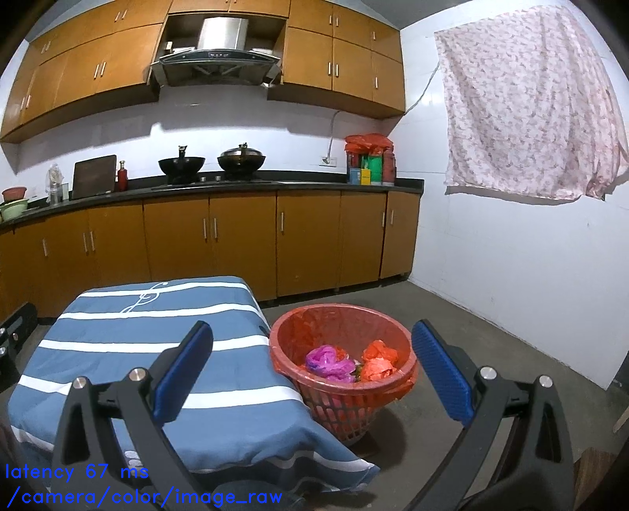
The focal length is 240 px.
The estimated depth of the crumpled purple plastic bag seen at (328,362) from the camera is 17.5 inches.
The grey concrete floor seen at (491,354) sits 38.0 inches from the camera.
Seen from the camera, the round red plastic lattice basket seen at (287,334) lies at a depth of 18.9 inches.
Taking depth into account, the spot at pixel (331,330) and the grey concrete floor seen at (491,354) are 42.2 inches apart.
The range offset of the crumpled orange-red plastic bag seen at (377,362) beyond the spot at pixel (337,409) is 2.3 inches.
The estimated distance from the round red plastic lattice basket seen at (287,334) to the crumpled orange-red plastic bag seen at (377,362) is 7.6 inches.
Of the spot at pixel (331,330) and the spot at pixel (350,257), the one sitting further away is the spot at pixel (350,257).
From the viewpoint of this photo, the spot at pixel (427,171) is 65.6 inches away.
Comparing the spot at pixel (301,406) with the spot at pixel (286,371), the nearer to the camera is the spot at pixel (301,406).
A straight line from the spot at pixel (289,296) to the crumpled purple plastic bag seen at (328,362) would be 47.0 inches long.
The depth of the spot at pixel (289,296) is 63.9 inches.
